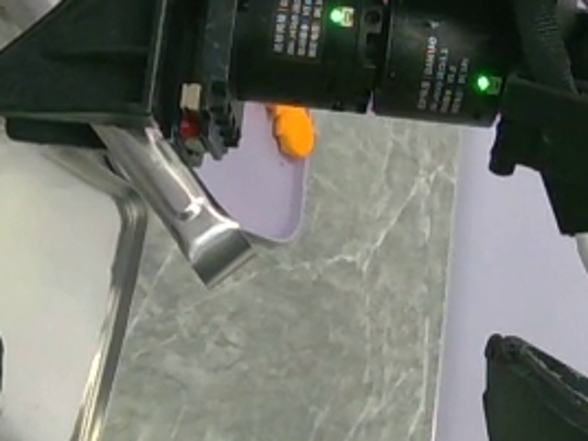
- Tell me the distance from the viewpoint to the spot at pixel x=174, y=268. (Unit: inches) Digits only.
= 23.9
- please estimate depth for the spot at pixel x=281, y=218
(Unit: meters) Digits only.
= 0.712
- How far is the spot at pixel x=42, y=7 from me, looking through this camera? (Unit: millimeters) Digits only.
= 334
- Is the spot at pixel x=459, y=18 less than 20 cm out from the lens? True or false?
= false
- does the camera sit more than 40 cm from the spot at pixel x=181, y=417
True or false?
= true
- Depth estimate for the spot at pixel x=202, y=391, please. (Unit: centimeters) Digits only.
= 62.1
